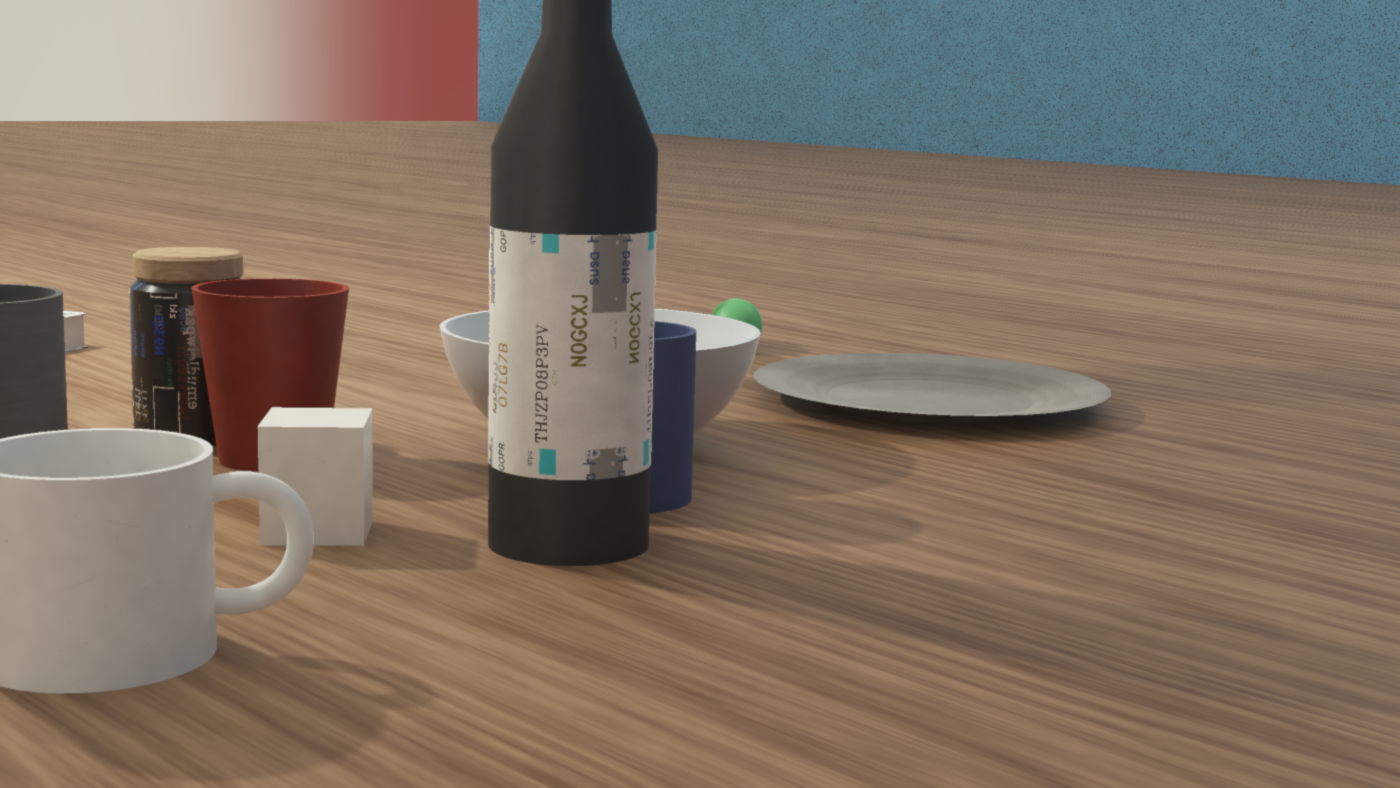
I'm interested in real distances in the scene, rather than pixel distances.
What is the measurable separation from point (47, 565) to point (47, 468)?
0.265 feet

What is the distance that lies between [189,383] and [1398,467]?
2.336ft

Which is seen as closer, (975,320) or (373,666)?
(373,666)

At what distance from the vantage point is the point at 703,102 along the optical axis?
5.775 m

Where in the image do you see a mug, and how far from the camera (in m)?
[122,557], 0.622 m

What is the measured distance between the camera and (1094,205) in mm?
3173

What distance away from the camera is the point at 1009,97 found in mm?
4893

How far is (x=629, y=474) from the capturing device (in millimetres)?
806

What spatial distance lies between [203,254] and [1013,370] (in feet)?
1.927

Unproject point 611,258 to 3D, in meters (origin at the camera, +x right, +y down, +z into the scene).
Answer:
(-0.039, -0.060, 0.780)

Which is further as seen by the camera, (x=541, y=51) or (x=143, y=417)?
(x=143, y=417)

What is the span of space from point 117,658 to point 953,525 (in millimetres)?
428

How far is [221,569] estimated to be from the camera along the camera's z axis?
780 mm

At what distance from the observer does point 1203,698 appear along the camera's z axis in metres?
0.653

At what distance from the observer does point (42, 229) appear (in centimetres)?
222.0

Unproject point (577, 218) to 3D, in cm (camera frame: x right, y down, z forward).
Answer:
(-5.3, -7.7, 77.2)

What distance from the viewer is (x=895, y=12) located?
515.4 centimetres

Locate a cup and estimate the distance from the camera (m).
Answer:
(267,353), 0.944 m

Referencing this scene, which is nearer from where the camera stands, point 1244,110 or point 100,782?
point 100,782
